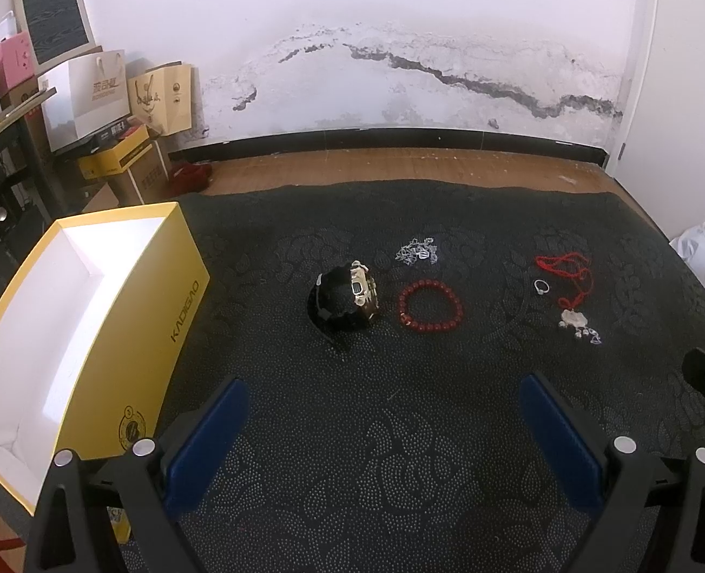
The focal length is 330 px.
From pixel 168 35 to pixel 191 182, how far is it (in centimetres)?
76.4

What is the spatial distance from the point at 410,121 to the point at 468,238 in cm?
127.7

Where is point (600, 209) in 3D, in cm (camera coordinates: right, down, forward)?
(40.7, -12.8, 42.7)

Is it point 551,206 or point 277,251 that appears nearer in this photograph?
point 277,251

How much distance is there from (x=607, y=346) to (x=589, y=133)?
1736 mm

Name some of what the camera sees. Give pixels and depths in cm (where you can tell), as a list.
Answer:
- silver chain [416,251]
- silver pendant [573,319]: 28.8 cm
- dark patterned cloth [379,472]: 21.8 cm
- red bead bracelet [430,304]
- open yellow box [81,331]
- small silver ring [541,285]

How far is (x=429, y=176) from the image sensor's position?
4.367 feet

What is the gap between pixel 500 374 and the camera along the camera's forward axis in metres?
0.263

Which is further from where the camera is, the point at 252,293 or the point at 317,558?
the point at 252,293

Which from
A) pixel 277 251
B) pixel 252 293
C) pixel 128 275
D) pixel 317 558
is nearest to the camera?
pixel 317 558

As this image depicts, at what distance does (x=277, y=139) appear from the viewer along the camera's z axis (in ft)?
4.895

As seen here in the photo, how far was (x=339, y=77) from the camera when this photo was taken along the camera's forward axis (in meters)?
1.273

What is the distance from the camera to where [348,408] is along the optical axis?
255mm

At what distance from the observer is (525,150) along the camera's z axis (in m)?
1.466

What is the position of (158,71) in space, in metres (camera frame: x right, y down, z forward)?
(-0.877, -0.930, 1.044)

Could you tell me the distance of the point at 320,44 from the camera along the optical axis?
1155 millimetres

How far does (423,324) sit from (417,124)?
1.409 meters

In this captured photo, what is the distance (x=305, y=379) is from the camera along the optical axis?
10.83 inches
